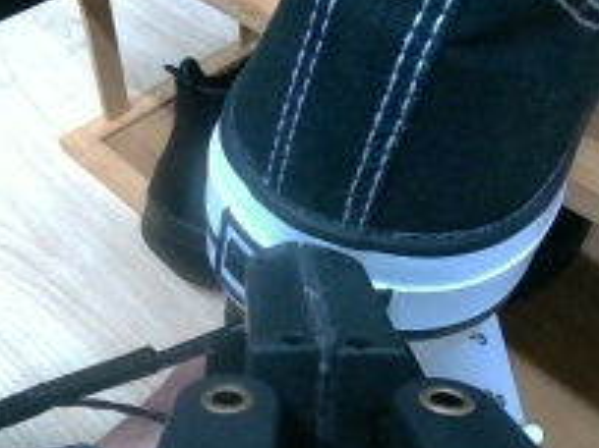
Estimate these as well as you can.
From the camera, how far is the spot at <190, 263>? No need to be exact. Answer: 353 millimeters
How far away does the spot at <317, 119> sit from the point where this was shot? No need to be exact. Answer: 137 millimeters
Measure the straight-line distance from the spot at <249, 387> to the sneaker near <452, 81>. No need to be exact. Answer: 77 millimeters
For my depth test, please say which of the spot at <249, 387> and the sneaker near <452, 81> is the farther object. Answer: The sneaker near <452, 81>
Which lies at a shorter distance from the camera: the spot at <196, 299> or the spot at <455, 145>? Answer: The spot at <455, 145>
